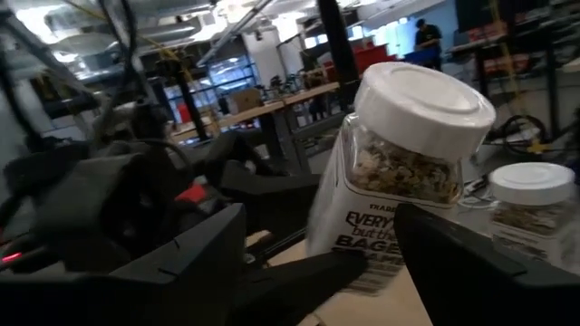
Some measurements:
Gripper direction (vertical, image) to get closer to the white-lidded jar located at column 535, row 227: down.
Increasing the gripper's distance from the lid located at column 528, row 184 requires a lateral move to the left.
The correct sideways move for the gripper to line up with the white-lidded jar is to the right.
